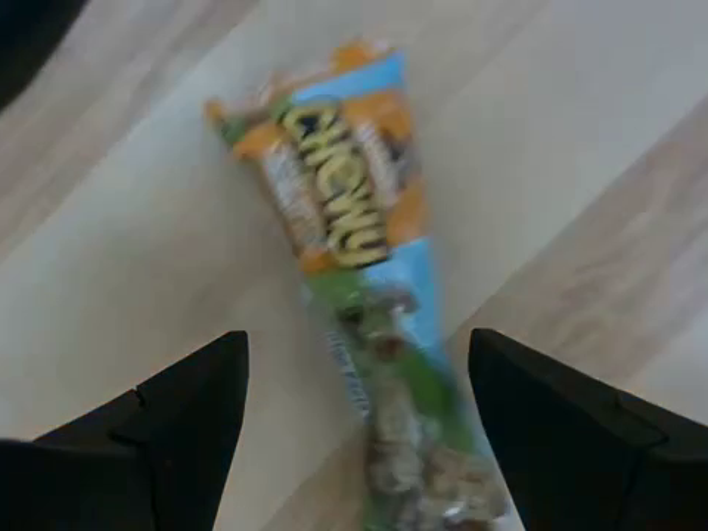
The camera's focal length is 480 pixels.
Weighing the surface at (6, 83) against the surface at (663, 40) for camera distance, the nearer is the surface at (6, 83).
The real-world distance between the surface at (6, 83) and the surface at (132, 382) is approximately 7.2 cm.
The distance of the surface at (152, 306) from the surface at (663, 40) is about 13.8 cm.
